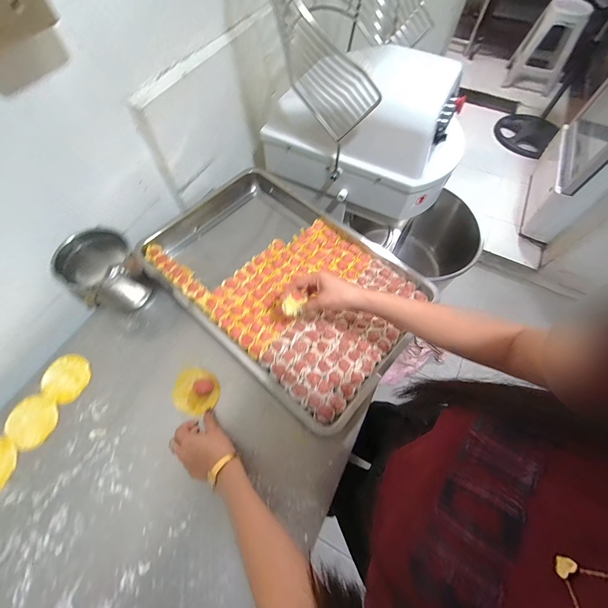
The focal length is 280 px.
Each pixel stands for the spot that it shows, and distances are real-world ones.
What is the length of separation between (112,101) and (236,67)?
34.1cm

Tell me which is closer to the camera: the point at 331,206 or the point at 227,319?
the point at 227,319

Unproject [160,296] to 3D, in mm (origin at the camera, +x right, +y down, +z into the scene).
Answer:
(-318, -17, 627)

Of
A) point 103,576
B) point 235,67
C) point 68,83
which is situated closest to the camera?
point 103,576

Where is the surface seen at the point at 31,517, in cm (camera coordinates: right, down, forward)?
(-42.8, 33.5, 44.3)

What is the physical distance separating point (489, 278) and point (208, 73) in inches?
64.83

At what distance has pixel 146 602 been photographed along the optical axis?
40.6cm

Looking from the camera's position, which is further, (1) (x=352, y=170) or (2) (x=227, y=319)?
(1) (x=352, y=170)

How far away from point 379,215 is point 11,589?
1028mm

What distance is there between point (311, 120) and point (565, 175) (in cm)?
131.2

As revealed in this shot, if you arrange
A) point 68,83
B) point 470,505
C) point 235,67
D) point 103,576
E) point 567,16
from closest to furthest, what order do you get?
point 470,505, point 103,576, point 68,83, point 235,67, point 567,16

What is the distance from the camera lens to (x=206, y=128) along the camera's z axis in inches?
28.20

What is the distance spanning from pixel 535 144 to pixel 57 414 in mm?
2719

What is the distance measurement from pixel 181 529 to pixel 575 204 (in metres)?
1.857

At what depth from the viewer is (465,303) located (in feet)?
5.776

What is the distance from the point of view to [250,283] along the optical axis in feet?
2.019

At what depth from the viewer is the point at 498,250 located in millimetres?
1624

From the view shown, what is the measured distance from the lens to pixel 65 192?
535mm

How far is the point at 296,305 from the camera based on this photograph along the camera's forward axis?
470 millimetres

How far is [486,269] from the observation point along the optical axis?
1.582 m

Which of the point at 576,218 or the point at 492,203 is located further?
the point at 492,203

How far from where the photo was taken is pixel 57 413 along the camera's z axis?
516 mm

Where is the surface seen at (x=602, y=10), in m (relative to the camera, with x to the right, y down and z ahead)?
(1.666, -1.635, 1.576)
